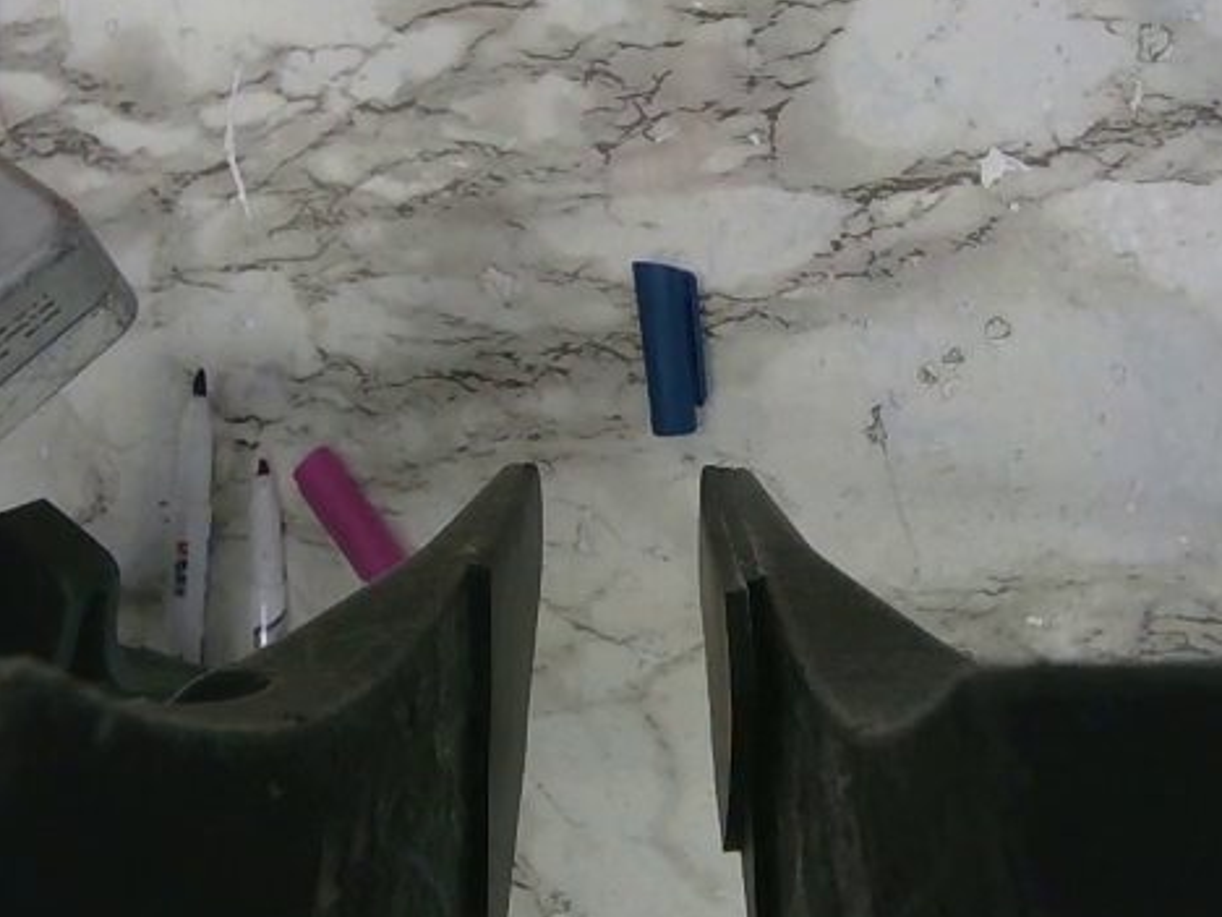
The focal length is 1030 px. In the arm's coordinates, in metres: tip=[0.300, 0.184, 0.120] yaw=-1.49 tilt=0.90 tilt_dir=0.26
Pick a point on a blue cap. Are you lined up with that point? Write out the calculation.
Blue cap: pixel (667, 348)
Spot straight below the gripper: (724, 433)
Gap right in the picture ≈ -0.011 m
Gap up in the picture ≈ 0.020 m
Picture right, in the arm's axes = (cos(yaw), sin(yaw)) = (cos(-1.49), sin(-1.49)) = (0.081, -0.997)
Picture up, in the arm's axes = (-sin(yaw), cos(yaw)) = (0.997, 0.081)
Move = gap right × picture right + gap up × picture up = -0.011 × (0.081, -0.997) + 0.020 × (0.997, 0.081) = (0.019, 0.013) m
Goal = tip + move = (0.300, 0.184) + (0.019, 0.013) = (0.319, 0.197) m
Length of the move = √(0.019² + 0.013²) = 0.023 m
Lined up (within 0.02 m)? 0.023 ≥ 0.02, so no
